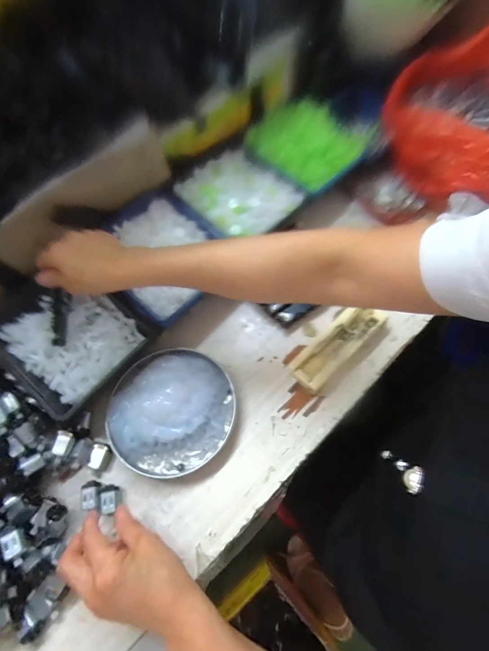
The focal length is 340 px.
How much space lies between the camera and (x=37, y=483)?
0.359 metres

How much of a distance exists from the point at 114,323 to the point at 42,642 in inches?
12.35

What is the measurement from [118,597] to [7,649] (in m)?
0.146

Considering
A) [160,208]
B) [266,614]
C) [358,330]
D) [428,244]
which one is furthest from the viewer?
[266,614]

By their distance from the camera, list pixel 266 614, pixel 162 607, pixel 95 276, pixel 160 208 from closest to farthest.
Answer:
pixel 162 607, pixel 95 276, pixel 160 208, pixel 266 614

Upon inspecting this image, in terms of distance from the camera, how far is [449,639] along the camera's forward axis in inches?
13.14

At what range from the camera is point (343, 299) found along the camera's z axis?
1.002 feet

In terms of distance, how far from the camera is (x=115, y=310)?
17.06 inches

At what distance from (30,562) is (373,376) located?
0.398 meters

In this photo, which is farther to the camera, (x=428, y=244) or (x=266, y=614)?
(x=266, y=614)

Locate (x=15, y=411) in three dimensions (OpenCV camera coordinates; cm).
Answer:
(-25.2, 9.4, 37.1)

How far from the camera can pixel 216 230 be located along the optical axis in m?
0.469

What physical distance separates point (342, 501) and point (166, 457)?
0.777 feet

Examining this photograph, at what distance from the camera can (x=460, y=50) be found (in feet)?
1.647

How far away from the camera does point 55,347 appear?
0.402 meters

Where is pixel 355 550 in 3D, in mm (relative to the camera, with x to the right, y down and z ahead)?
(135, 274, 412)

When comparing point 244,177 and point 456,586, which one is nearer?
point 456,586

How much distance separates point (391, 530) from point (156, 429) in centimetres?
30.4

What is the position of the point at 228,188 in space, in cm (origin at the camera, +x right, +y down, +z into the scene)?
(-2.4, -20.4, 50.3)

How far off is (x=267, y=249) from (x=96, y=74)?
31.5 centimetres

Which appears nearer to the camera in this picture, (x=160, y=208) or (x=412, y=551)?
(x=412, y=551)

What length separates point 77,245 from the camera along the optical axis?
345mm

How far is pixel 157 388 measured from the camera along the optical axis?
39.1cm
